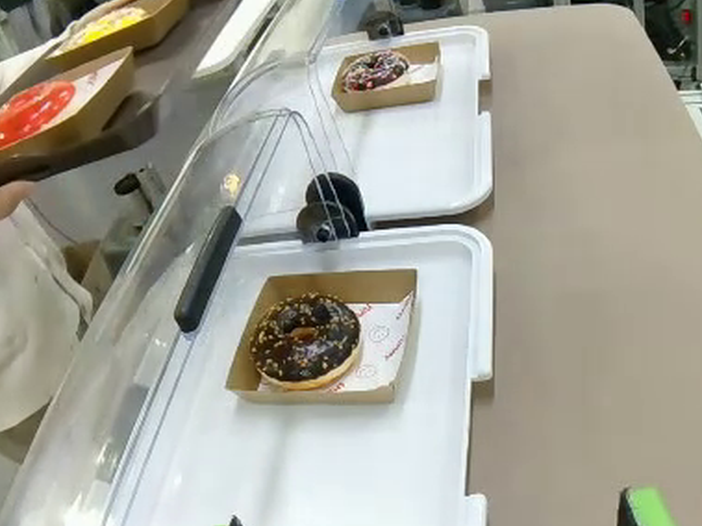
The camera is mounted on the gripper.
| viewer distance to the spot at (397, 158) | 761 mm |
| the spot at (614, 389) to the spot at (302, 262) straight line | 306 mm |
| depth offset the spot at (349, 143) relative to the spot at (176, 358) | 474 mm |
